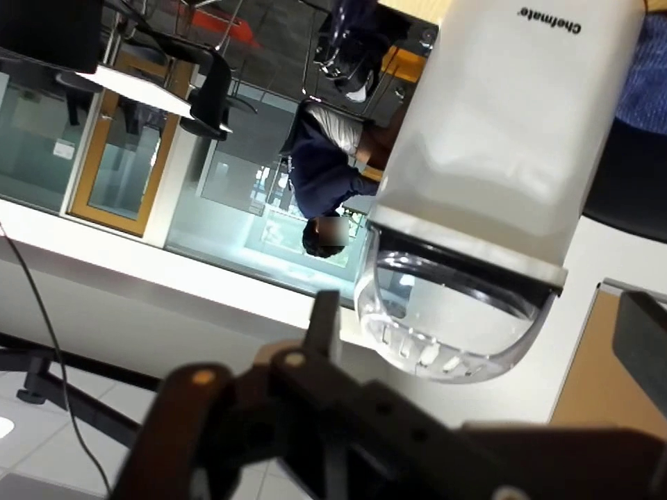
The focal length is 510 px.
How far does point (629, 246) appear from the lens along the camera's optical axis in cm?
151.4

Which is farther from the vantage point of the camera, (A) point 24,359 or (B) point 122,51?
(B) point 122,51

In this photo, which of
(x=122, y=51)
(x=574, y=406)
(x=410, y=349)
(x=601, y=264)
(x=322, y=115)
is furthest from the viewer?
(x=122, y=51)

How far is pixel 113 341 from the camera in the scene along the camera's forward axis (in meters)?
4.325

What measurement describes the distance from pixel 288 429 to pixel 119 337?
4582mm

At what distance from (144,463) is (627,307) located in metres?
0.134

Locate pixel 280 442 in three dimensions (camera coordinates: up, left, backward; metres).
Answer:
(-0.044, 0.012, -0.117)

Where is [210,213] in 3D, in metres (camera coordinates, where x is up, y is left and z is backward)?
(0.392, 1.309, -5.621)

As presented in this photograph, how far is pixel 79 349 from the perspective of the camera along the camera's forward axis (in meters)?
4.343

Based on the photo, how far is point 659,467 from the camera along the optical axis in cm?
7.1

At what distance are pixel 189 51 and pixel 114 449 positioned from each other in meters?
2.321

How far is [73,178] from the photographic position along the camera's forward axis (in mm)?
5738

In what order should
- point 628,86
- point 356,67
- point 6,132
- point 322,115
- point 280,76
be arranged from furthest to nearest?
point 6,132, point 280,76, point 322,115, point 356,67, point 628,86

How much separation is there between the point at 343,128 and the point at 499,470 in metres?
2.982

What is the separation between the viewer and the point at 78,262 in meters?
4.693

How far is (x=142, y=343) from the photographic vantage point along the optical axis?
4.317m

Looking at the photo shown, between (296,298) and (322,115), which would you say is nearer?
(322,115)

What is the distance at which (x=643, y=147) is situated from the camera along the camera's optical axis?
0.768 meters

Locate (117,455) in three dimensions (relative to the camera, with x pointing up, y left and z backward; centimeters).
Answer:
(-120.4, 125.4, -311.8)

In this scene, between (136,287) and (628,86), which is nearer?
(628,86)

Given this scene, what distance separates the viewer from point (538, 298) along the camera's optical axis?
28.7 centimetres

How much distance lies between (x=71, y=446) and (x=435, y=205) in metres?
3.391

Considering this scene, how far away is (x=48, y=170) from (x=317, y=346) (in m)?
6.466
